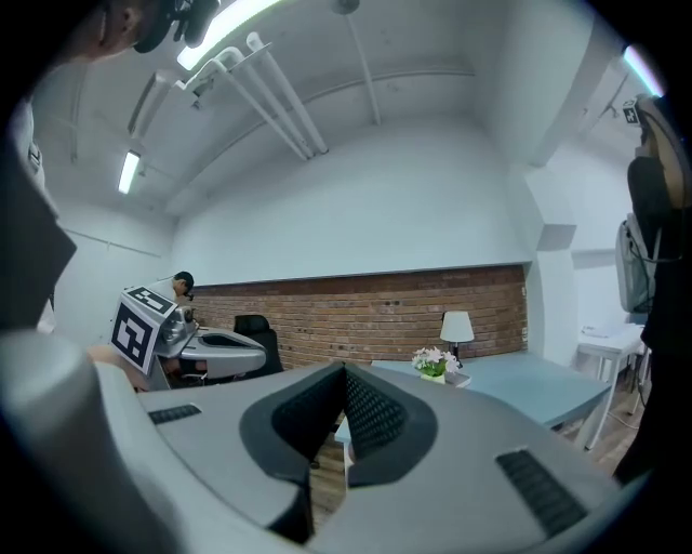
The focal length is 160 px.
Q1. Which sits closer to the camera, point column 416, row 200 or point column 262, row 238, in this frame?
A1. point column 416, row 200

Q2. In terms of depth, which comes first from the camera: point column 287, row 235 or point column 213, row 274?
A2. point column 287, row 235

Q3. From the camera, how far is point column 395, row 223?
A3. 3.7 feet

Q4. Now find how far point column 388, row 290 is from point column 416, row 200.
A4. 2.3 feet

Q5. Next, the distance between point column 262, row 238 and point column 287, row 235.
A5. 1.1 feet

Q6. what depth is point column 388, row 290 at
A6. 3.9 feet

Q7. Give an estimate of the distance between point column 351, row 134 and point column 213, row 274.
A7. 7.6 feet

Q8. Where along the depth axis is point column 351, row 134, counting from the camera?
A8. 4.6 feet

